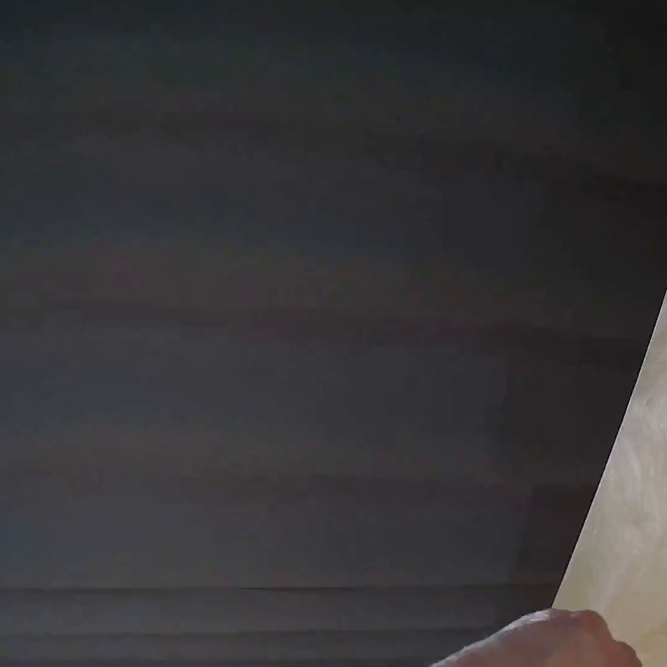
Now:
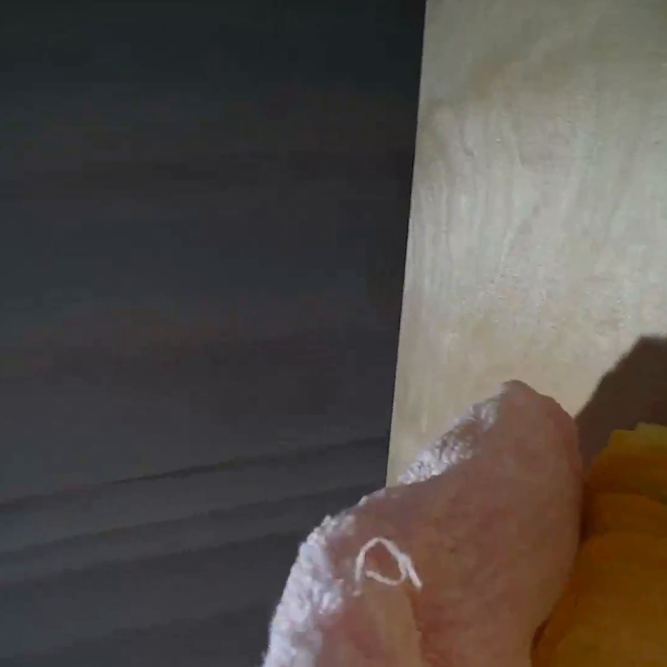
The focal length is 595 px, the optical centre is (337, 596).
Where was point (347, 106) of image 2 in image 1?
[504, 284]
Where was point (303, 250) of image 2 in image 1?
[438, 409]
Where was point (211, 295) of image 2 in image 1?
[346, 438]
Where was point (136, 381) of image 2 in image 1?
[261, 502]
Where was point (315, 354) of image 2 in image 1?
[430, 500]
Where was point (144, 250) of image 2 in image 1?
[293, 391]
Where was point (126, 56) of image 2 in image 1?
[310, 210]
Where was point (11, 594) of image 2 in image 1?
out of view
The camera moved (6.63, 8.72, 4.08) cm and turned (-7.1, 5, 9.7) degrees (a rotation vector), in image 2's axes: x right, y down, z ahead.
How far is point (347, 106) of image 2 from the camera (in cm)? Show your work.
In image 1: (504, 284)
Lens distortion: too large to triangulate
Depth by eye ≈ 69.6 cm
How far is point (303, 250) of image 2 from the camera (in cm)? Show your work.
In image 1: (438, 409)
Lens distortion: too large to triangulate
Depth by eye ≈ 81.2 cm
